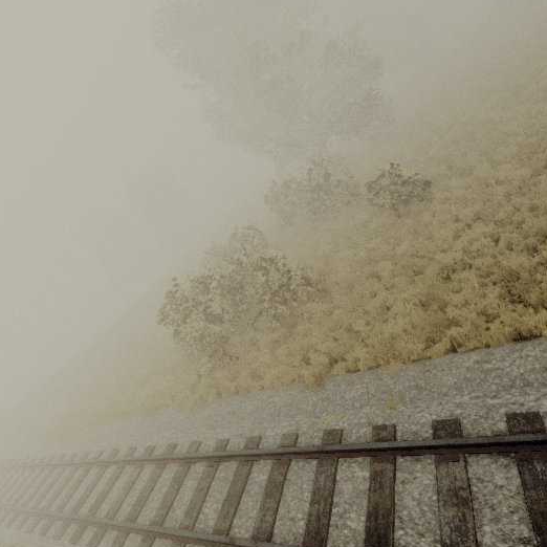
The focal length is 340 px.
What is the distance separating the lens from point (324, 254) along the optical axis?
576 inches

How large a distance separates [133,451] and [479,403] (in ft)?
31.6

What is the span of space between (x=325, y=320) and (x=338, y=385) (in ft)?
8.13

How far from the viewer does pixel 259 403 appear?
8.95 m

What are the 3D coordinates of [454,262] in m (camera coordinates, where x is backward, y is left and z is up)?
(-9.08, -4.81, 0.32)

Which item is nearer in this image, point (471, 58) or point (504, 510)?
point (504, 510)

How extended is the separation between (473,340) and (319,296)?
17.3 feet

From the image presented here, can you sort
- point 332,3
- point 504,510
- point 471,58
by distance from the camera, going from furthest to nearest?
point 332,3
point 471,58
point 504,510

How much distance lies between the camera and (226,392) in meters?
10.7

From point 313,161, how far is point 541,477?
15.4m

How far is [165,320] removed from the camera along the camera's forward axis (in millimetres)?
11542

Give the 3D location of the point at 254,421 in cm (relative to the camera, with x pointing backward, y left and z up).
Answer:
(-847, 49, -364)

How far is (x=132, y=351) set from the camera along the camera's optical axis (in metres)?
19.5

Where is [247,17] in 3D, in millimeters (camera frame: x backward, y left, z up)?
(-22193, 1778, 17667)

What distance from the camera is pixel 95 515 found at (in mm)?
9154

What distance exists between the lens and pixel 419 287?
28.1ft

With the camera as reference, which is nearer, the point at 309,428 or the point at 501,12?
the point at 309,428

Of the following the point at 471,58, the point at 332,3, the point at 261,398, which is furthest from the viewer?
the point at 332,3

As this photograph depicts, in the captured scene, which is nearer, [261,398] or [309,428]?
[309,428]
